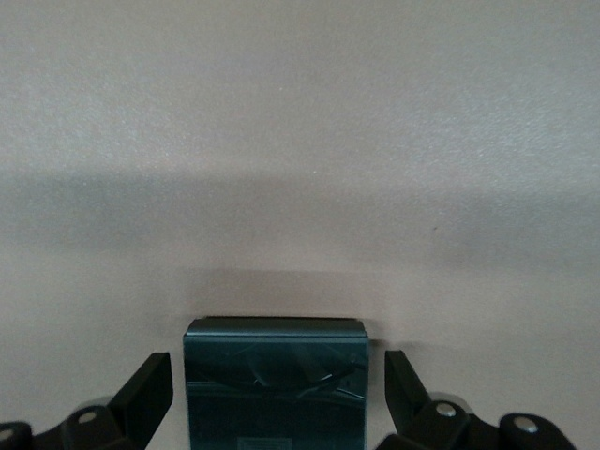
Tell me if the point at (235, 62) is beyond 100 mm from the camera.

Yes

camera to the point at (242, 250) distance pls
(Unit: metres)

0.149 m

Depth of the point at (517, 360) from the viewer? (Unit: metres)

0.150 m

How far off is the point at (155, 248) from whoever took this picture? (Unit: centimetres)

15.1 cm

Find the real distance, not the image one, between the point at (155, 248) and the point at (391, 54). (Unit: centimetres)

12.2 cm

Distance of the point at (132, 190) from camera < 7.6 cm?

No

